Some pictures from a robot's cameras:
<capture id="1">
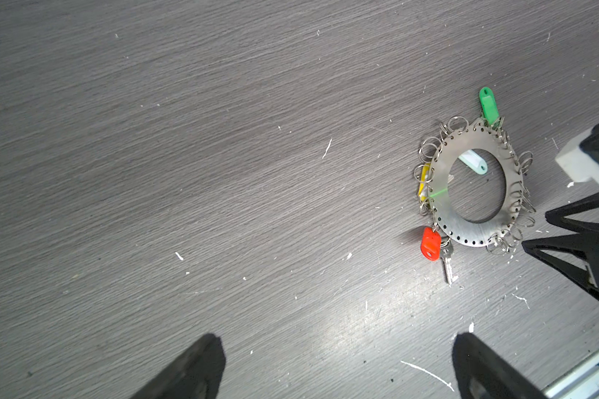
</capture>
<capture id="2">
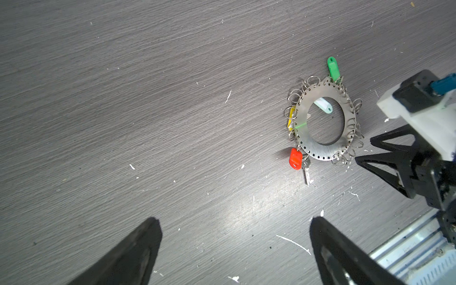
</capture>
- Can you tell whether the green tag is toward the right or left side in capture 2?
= right
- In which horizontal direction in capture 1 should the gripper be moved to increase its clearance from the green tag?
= left
